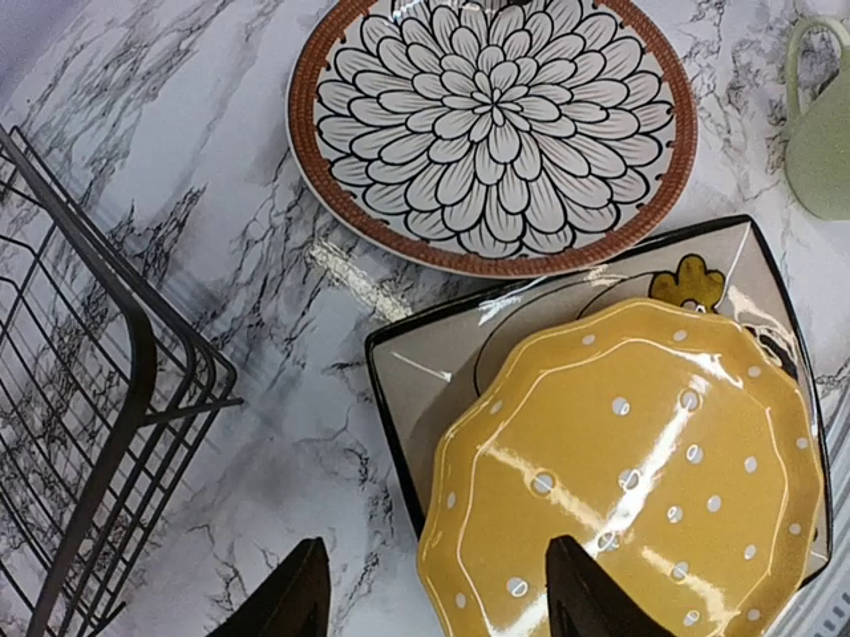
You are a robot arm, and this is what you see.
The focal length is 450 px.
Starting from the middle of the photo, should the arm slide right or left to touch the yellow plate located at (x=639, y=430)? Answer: Right.
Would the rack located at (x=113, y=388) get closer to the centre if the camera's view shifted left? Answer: Yes.
